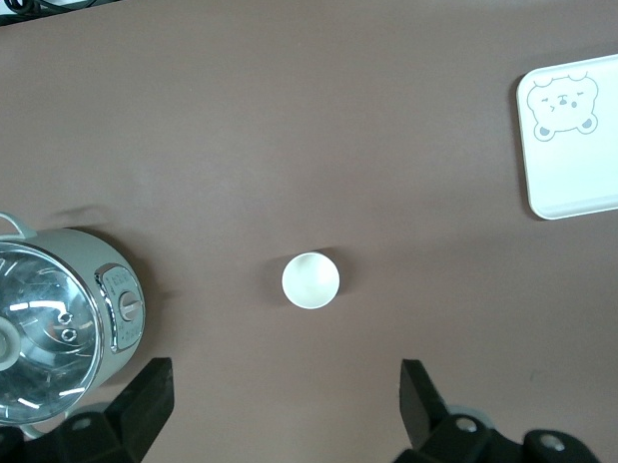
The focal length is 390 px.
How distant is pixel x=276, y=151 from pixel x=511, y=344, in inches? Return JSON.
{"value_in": 19}
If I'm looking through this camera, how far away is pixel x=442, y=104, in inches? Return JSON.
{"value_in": 23}
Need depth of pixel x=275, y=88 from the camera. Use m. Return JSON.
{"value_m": 0.58}
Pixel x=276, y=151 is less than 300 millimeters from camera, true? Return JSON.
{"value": false}
